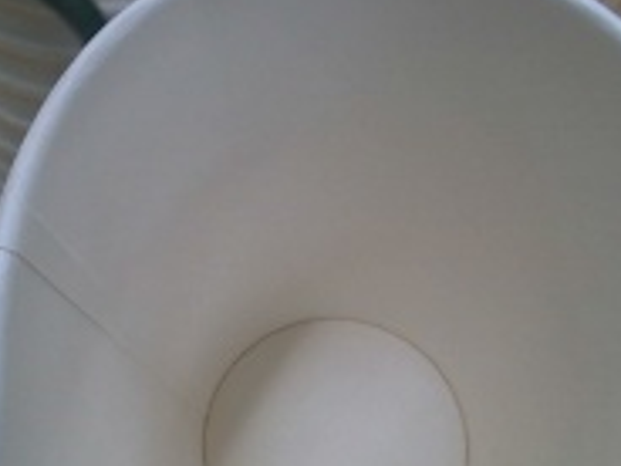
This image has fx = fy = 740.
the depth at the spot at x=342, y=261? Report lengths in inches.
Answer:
~5.3 in
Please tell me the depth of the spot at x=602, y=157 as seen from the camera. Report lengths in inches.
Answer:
~3.5 in
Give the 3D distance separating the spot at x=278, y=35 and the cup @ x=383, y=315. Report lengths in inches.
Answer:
~2.8 in
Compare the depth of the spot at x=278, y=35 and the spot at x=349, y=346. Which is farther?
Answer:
the spot at x=349, y=346
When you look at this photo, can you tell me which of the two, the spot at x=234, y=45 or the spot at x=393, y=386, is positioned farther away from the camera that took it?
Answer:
the spot at x=393, y=386
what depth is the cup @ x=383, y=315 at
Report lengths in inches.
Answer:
~5.8 in
